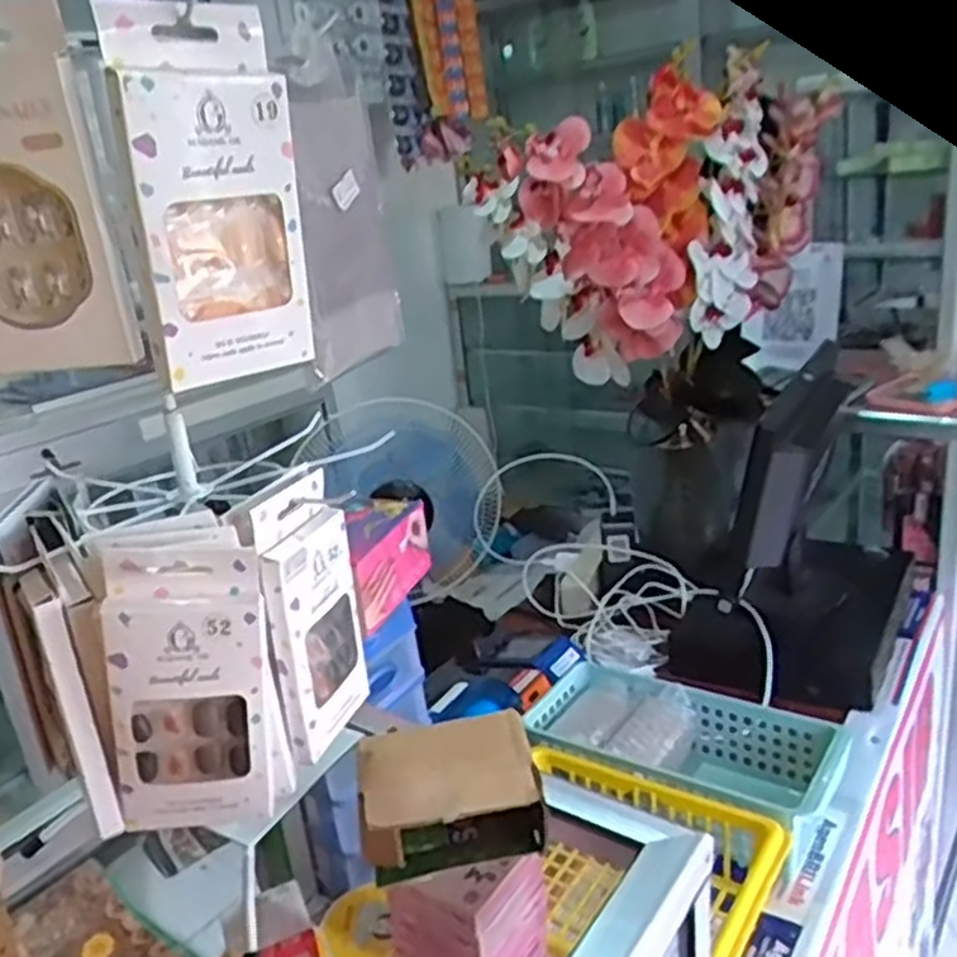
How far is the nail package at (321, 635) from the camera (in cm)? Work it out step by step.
Edges: (286, 486), (325, 752)
True span: about 14.4 cm
Span in pixels = sqrt((325 - 286)^2 + (752 - 486)^2) = 269 px
Focal length: about 860 px
Depth = focal length * true span / span in pixels = 860 * 14.4 / 269 = 46.0 cm
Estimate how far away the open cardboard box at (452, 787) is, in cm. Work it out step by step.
Edges: (358, 815), (540, 776)
True span: about 10.9 cm
Span in pixels = sqrt((540 - 358)^2 + (815 - 776)^2) = 186 px
Depth = focal length * true span / span in pixels = 860 * 10.9 / 186 = 50.4 cm
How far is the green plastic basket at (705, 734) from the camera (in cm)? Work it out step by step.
Edges: (530, 709), (837, 788)
True span: about 31.0 cm
Span in pixels = sqrt((837 - 530)^2 + (788 - 709)^2) = 317 px
Depth = focal length * true span / span in pixels = 860 * 31.0 / 317 = 84.1 cm
